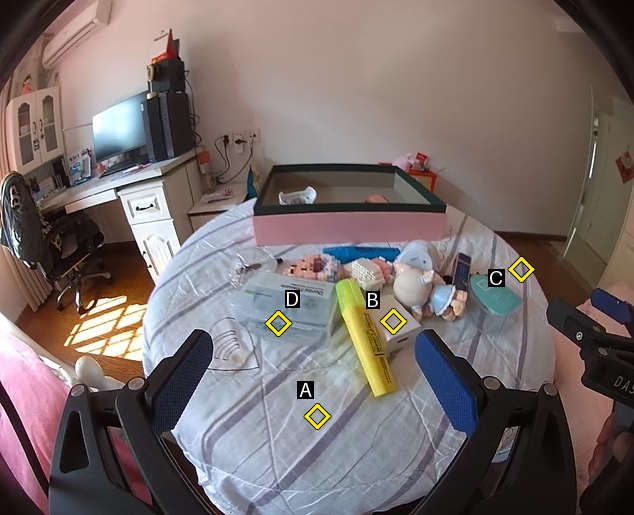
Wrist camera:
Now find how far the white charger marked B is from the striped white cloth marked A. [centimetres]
9.9 cm.
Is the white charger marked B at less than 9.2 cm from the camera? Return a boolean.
False
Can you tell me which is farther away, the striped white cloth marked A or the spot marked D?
The spot marked D.
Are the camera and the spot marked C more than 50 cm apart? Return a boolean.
False
